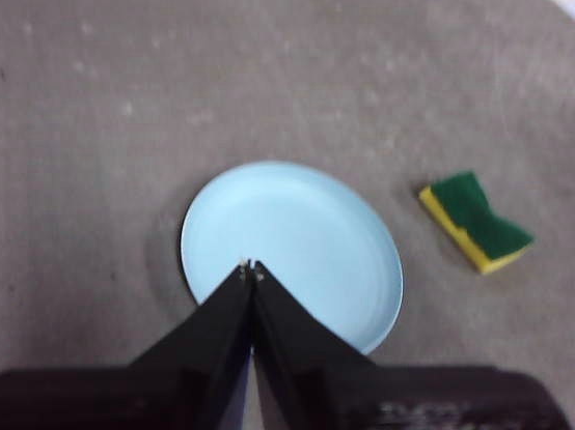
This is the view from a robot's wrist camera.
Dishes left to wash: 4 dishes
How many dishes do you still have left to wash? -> I have 4 dishes left to wash.
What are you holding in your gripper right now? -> I'm not holding anything; my gripper looks empty.
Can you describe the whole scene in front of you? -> I see a light blue round plate lying on a grey-brown surface, with a green and yellow sponge to its right. My dark gripper reaches in from the bottom of the view, with its fingertips over the plate.
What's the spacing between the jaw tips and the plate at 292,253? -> That's about 30.8 cm.
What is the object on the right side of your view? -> A green and yellow sponge
